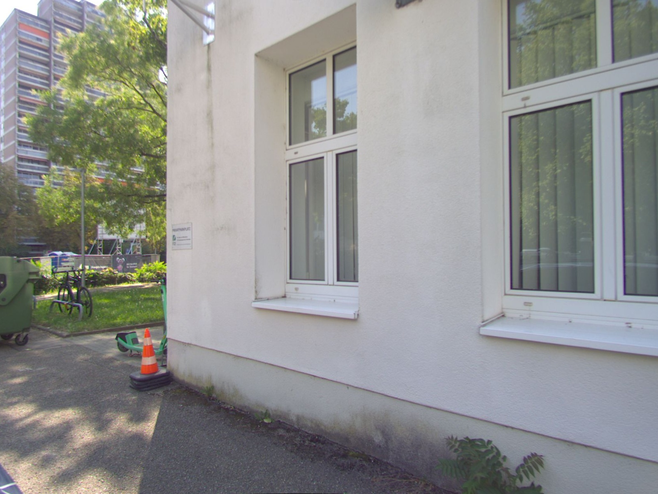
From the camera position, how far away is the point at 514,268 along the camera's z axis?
2715 mm

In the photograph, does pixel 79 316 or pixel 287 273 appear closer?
pixel 287 273

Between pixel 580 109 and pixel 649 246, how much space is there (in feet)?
3.49

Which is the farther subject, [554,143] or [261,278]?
[261,278]

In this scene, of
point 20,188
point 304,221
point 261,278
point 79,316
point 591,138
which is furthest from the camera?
point 20,188

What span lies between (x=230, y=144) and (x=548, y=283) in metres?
2.92

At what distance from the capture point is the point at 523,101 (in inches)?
108

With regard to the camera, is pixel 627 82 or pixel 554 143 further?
pixel 554 143

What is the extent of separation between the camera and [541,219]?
298cm

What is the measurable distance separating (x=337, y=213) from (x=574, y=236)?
1779 mm

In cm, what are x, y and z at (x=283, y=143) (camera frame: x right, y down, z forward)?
(-46, -99, 401)

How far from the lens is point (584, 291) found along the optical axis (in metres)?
2.54

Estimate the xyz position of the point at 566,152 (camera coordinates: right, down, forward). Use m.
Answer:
(1.67, -0.65, 3.04)

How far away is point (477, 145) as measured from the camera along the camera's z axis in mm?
2519

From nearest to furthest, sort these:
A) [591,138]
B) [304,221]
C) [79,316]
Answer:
[591,138] → [304,221] → [79,316]

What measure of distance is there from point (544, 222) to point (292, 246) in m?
2.16

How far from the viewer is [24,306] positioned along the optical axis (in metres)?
6.34

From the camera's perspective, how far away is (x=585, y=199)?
9.89 feet

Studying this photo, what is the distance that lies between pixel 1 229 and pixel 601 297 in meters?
56.5

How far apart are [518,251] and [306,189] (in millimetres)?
2349

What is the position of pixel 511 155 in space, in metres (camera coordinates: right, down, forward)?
(1.16, -0.57, 2.73)

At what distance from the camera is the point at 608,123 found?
289 centimetres

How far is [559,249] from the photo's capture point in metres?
3.06
